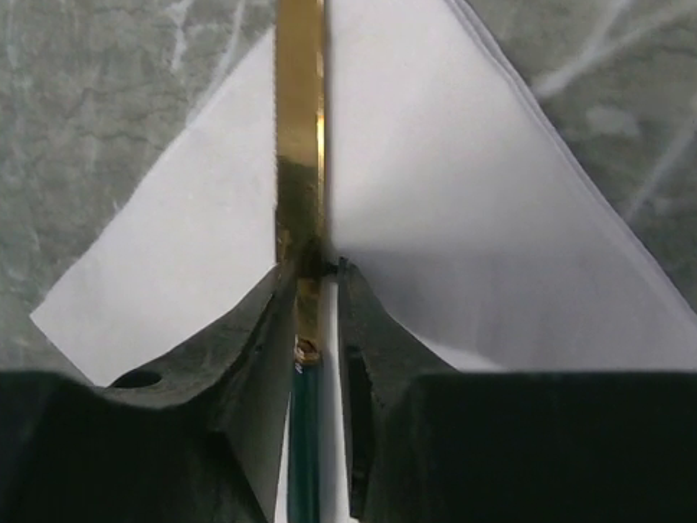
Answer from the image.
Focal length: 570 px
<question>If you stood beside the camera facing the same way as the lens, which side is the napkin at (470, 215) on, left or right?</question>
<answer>right</answer>
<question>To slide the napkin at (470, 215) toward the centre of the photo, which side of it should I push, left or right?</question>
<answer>right</answer>
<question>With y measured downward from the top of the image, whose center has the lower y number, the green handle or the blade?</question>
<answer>the blade</answer>
